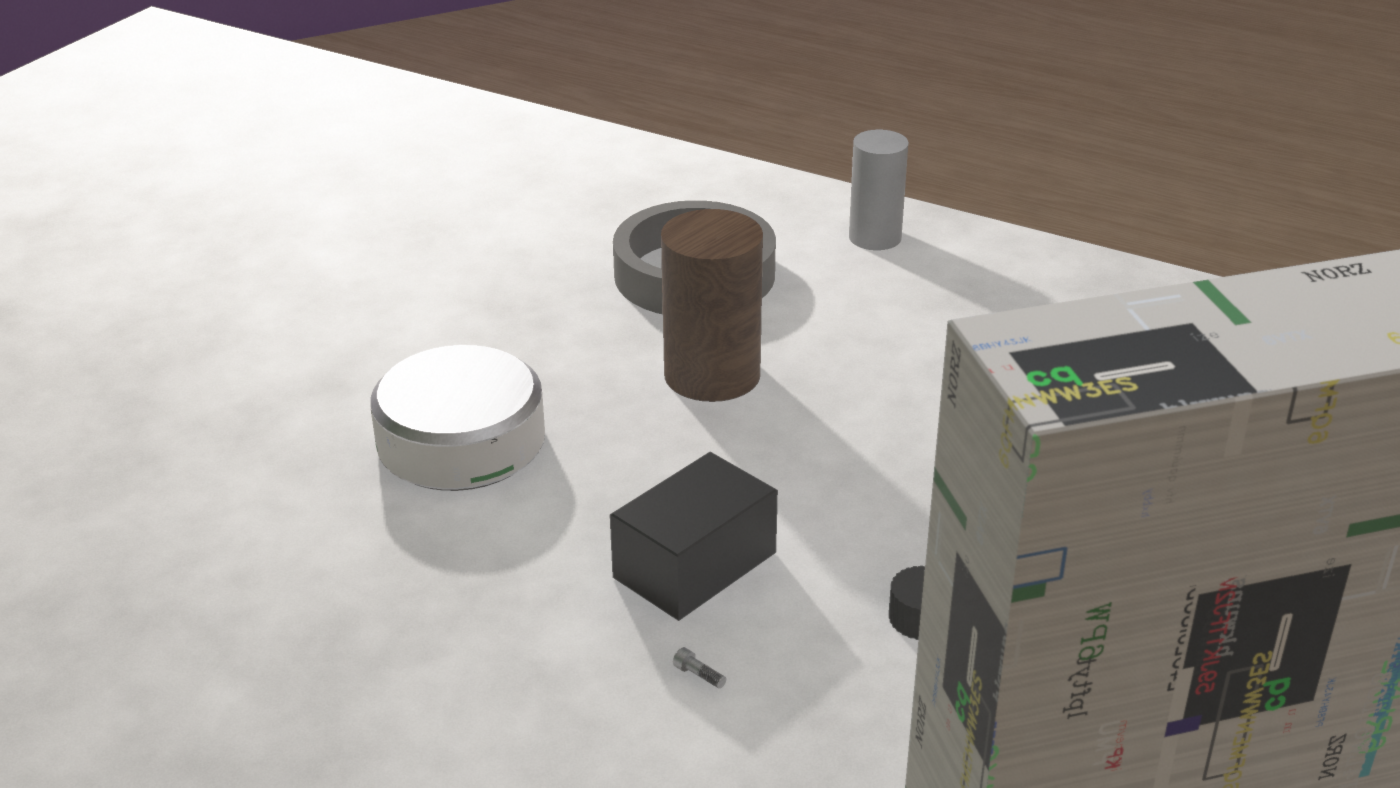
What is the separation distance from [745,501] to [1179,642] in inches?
13.05

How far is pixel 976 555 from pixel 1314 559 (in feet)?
0.29

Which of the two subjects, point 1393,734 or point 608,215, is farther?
point 608,215

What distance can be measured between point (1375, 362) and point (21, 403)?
2.329 feet

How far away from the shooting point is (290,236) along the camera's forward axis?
104.1 centimetres

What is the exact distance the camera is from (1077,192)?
9.052 ft

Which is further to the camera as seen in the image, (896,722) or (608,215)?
(608,215)

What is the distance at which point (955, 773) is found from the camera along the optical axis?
0.48 meters

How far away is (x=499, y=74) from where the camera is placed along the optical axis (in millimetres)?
3150

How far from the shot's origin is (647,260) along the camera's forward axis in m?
1.01

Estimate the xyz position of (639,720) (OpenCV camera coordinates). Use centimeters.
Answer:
(-2.5, 13.5, 70.6)

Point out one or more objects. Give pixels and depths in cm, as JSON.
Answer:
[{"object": "bolt", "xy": [697, 667], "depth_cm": 72.1}, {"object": "box", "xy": [693, 534], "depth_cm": 74.4}]

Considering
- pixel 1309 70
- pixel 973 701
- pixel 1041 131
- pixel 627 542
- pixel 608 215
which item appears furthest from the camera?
pixel 1309 70

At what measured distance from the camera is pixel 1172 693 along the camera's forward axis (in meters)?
0.46

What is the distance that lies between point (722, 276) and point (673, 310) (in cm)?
3.7

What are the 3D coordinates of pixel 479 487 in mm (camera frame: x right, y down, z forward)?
(-108, 46, 833)

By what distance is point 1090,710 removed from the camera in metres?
0.46

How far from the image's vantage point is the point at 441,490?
0.83 meters
